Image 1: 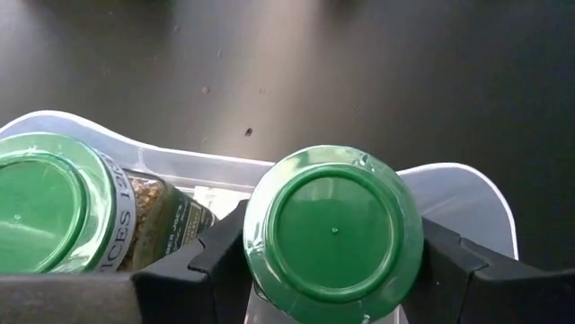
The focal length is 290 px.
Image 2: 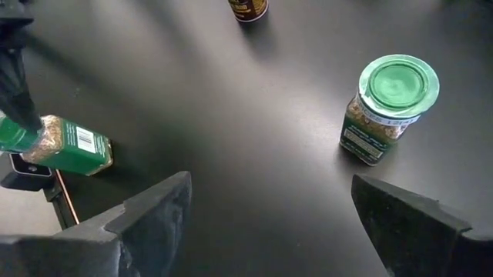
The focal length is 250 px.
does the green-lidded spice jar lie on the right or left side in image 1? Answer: left
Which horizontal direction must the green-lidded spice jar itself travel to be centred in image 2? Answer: left
